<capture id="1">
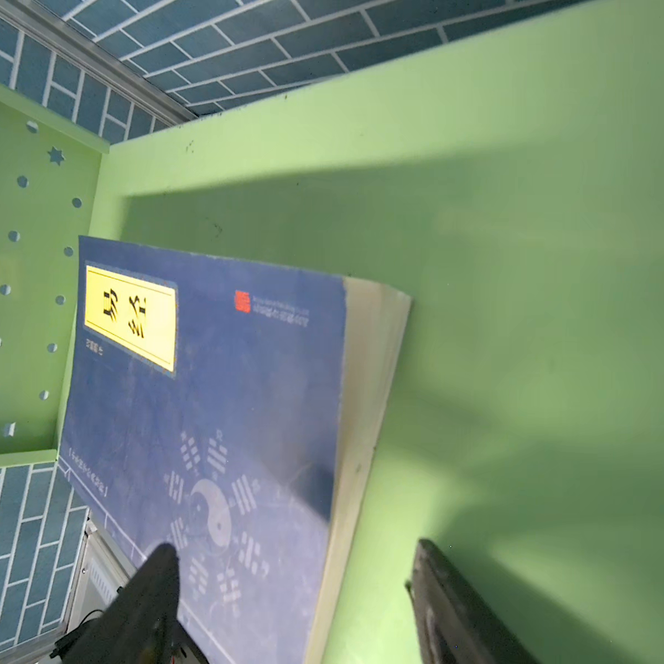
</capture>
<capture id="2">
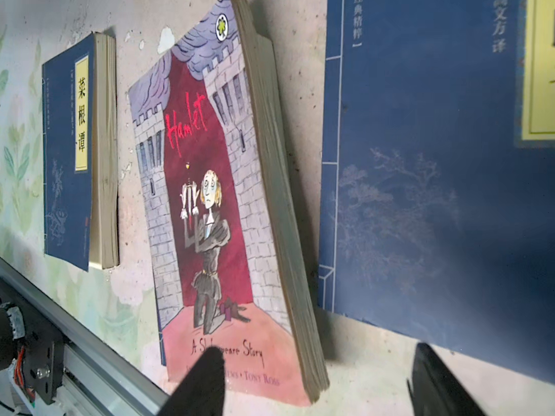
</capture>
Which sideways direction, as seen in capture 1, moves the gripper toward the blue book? left
